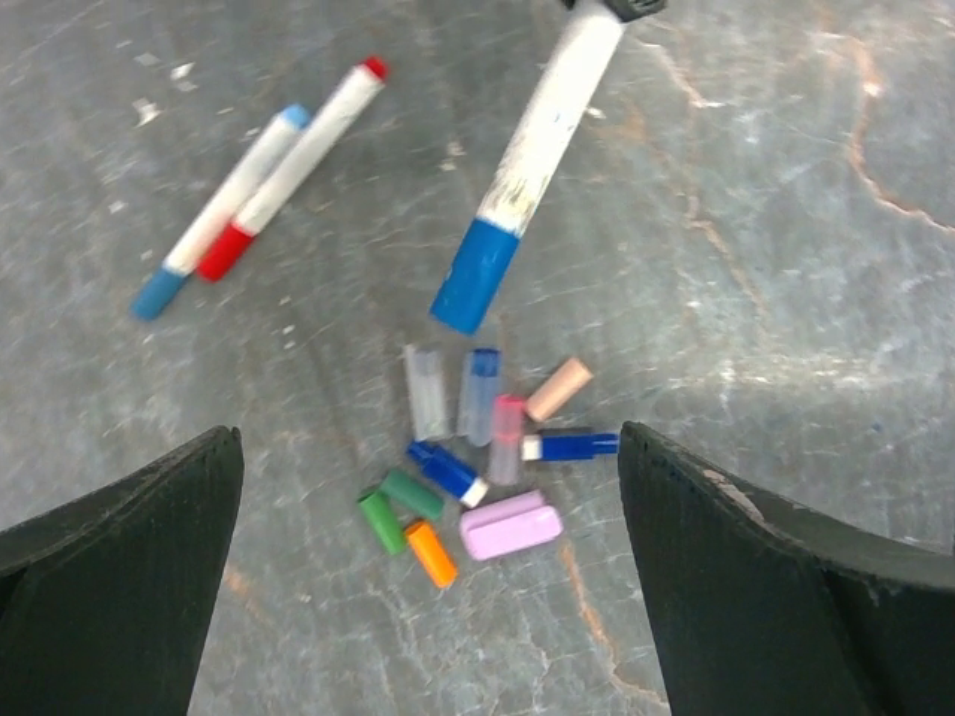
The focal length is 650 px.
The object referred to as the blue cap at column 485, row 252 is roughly 30 mm long.
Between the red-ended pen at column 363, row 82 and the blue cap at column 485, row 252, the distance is 133 mm.
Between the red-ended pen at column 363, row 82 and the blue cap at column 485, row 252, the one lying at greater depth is the red-ended pen.
